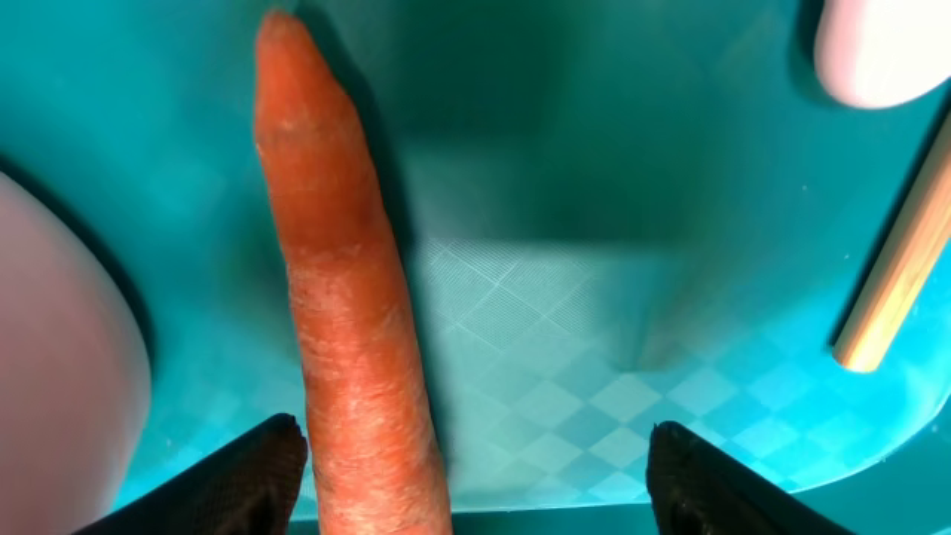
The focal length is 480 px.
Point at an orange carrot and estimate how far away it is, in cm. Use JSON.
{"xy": [378, 462], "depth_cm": 8.9}
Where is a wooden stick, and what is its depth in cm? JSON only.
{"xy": [919, 235], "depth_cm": 8.3}
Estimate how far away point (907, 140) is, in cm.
7.8
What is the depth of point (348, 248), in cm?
7.2
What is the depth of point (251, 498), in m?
0.08
